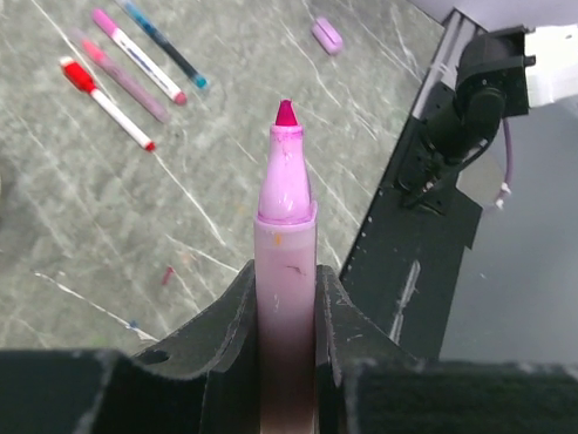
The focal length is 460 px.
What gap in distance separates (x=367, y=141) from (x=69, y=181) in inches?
12.02

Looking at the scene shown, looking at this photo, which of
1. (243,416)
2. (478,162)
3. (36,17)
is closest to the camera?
(243,416)

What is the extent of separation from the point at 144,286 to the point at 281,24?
1.170 feet

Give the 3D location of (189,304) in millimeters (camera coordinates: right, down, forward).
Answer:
(-79, 69, 368)

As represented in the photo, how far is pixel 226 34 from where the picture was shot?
1.667 feet

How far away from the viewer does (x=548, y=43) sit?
40.9 centimetres

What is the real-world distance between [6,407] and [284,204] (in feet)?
0.237

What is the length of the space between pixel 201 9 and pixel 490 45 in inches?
12.21

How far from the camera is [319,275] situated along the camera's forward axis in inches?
5.05

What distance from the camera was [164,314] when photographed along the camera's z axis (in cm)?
35.8

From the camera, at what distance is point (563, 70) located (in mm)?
398

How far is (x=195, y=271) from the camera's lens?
1.250ft

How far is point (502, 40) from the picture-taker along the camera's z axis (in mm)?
443

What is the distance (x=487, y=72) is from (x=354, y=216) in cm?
18.7

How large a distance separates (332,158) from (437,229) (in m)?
0.138

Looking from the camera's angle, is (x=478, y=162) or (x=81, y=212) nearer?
(x=81, y=212)

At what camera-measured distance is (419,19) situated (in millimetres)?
666

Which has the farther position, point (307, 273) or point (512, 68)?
point (512, 68)

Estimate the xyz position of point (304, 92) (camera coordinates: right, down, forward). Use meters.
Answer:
(0.017, -0.140, 0.514)

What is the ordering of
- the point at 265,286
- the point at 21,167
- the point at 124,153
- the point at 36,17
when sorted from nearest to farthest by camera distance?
the point at 265,286 < the point at 21,167 < the point at 124,153 < the point at 36,17

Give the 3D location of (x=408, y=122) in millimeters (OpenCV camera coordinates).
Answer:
(147, -116, 556)

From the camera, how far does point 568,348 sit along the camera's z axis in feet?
1.602

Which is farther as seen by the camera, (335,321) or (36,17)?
(36,17)
